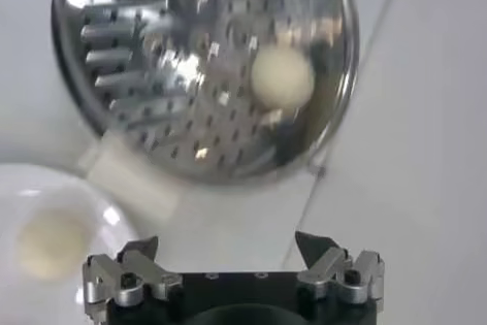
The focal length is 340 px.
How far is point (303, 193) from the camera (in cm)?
58.3
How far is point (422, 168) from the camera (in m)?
0.66
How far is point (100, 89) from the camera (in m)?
0.32
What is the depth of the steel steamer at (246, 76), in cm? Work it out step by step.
Physical size ≈ 27.6 cm
Edges: (64, 76), (356, 76)
Size in the image = 356 - 64 = 292 px
Distance = focal length × physical size / size in the image = 340 × 27.6 / 292 = 32.1 cm
